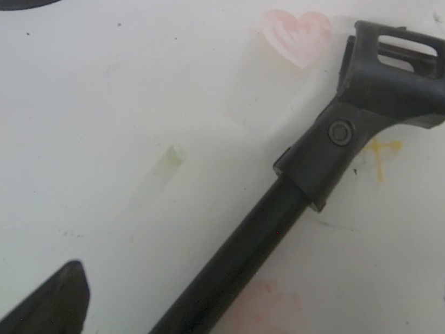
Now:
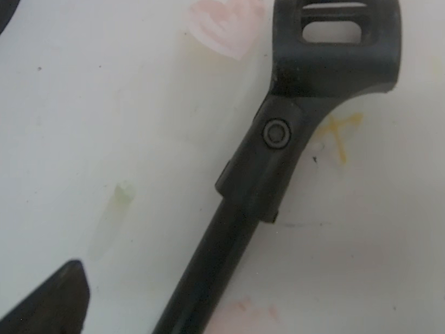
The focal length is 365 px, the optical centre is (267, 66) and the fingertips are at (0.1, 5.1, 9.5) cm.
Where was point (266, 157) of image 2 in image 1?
[327, 150]
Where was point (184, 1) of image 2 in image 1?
[261, 6]
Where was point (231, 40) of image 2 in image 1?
[298, 50]
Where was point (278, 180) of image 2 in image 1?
[333, 173]
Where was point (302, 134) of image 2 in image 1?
[359, 140]
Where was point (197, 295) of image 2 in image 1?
[238, 262]
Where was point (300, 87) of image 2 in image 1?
[366, 100]
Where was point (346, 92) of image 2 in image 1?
[403, 115]
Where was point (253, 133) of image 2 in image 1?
[318, 128]
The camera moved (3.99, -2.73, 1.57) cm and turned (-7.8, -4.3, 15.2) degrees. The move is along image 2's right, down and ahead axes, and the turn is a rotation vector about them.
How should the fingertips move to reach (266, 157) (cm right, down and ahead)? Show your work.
Same point in image 1: (327, 150)
Lens distortion: small
Corrected for the turn = (327, 150) rotated by (7.8, 4.3, -15.2) degrees = (367, 78)
Shift in x = 367 - 266 = 101 px
Pixels from centre = 367 - 267 = 100 px
Depth = (focal length * move right - pixels from centre * move ahead) / shift = (365 * 3.99 - 100 * 1.57) / 101 = (1456.35 - 157) / 101 = 1299.35 / 101 = 12.9 cm
Right of the camera ~ 0.0 cm
Down from the camera ~ 3.0 cm
From the fingertips = (right, down, depth) - fingertips = (0.0, 3.0, 12.9) - (0.1, 5.1, 9.5) = (-0.1, -2.1, 3.4) cm
Between the fingers? no
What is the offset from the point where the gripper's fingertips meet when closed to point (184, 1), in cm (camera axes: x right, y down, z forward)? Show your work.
Same point in image 1: (261, 6)
Lens distortion: small
Corrected for the turn = (261, 6) rotated by (7.8, 4.3, -15.2) degrees = (266, -46)
Shift in x = 266 - 184 = 82 px
Pixels from centre = 266 - 267 = -1 px
Depth = (focal length * move right - pixels from centre * move ahead) / shift = (365 * 3.99 - (-1) * 1.57) / 82 = (1456.35 - (-1.57)) / 82 = 1457.92 / 82 = 17.8 cm
Right of the camera ~ -4.1 cm
Down from the camera ~ -2.9 cm
From the fingertips = (right, down, depth) - fingertips = (-4.1, -2.9, 17.8) - (0.1, 5.1, 9.5) = (-4.2, -8.0, 8.3) cm
Between the fingers? no
